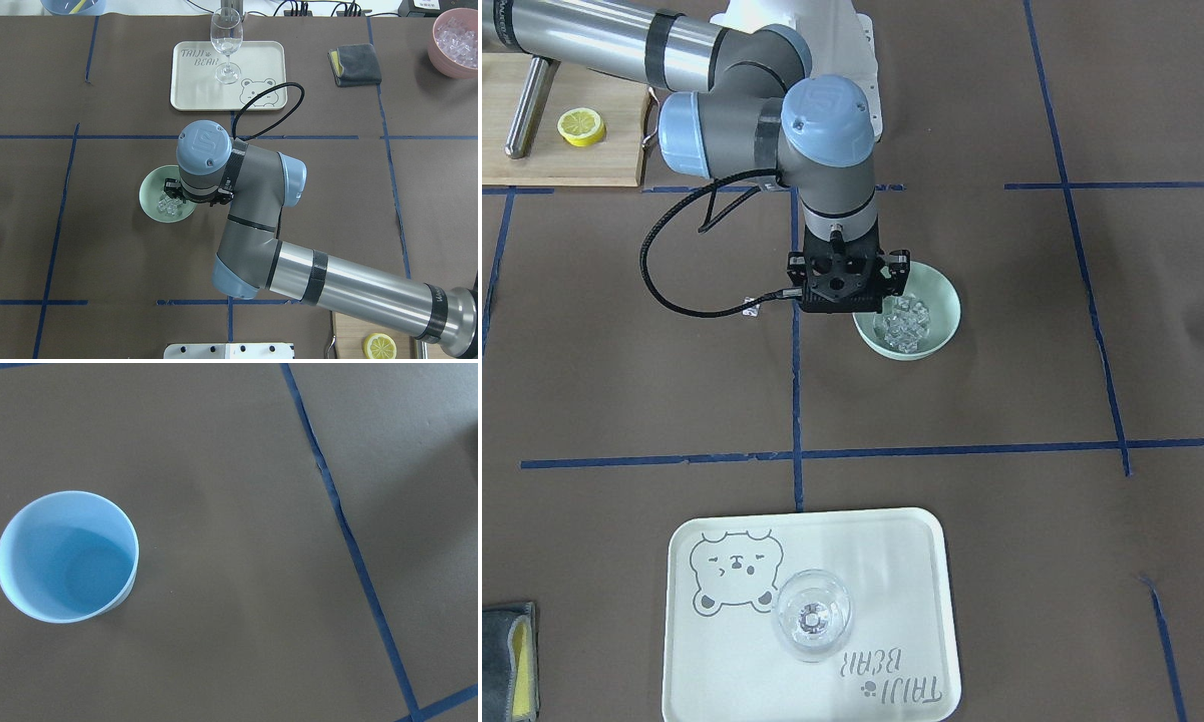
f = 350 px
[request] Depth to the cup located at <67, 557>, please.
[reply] 26.8 cm
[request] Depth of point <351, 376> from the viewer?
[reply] 38.1 cm
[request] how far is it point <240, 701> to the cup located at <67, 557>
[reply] 17.5 cm
